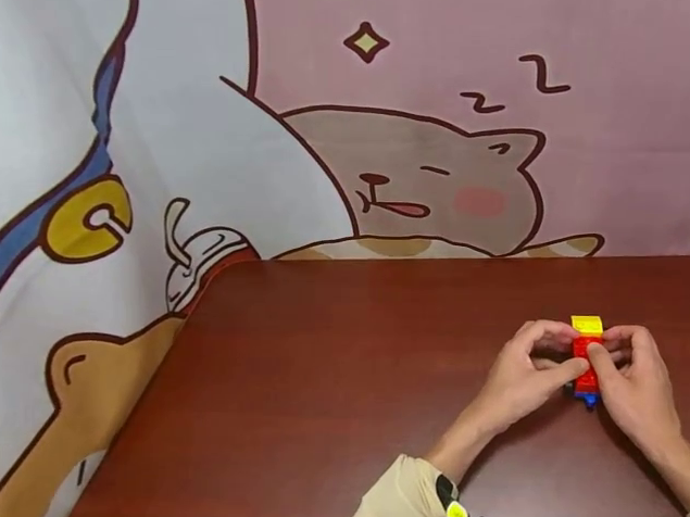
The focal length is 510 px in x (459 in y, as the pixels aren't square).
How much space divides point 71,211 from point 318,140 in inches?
9.38

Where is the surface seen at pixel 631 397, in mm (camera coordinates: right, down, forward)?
(259, 143, 427)

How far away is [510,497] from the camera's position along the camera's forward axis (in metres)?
0.443

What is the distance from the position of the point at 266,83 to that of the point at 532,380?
41.4 centimetres

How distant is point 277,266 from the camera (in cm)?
77.0

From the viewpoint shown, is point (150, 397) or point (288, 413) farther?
point (150, 397)

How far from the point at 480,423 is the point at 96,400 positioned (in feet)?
1.236

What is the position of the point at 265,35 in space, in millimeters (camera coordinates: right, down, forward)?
(-71, -228, 491)

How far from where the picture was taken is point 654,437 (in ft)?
1.320

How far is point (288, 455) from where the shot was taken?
53.7 cm

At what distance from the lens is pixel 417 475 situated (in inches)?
16.88

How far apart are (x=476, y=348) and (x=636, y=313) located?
21.7 centimetres

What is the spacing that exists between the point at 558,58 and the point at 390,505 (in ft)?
1.481

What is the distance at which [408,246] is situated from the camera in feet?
2.303

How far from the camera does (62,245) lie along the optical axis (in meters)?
0.521

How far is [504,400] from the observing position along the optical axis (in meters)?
0.457

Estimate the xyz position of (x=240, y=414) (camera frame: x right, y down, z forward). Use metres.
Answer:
(-0.106, 0.184, 0.584)

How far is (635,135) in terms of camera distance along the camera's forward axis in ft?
1.555

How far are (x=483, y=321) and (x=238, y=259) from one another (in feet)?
1.218
